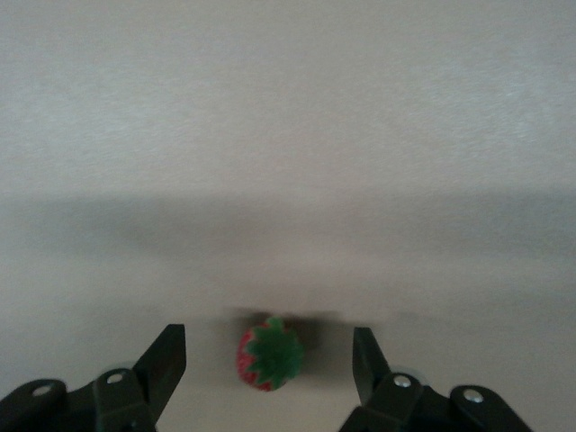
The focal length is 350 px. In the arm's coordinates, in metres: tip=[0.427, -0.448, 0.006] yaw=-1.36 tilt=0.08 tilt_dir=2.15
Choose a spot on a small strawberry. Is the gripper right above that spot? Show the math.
Small strawberry: at (269, 355)
Spot straight below the gripper: (268, 351)
Offset right in the picture: about 0.001 m
Offset up in the picture: about 0.002 m
Picture right, in the arm's axes = (cos(yaw), sin(yaw)) = (cos(-1.36), sin(-1.36)) = (0.209, -0.978)
Picture up, in the arm's axes = (-sin(yaw), cos(yaw)) = (0.978, 0.209)
Move = offset right * picture right + offset up * picture up = 0.001 * (0.209, -0.978) + 0.002 * (0.978, 0.209) = (0.002, -0.001) m
Target = tip + move = (0.427, -0.448) + (0.002, -0.001) = (0.429, -0.449) m
Distance to move = sqrt(0.002^2 + (-0.001)^2) = 0.002 m
Lined up (within 0.02 m)? 0.002 < 0.02, so yes
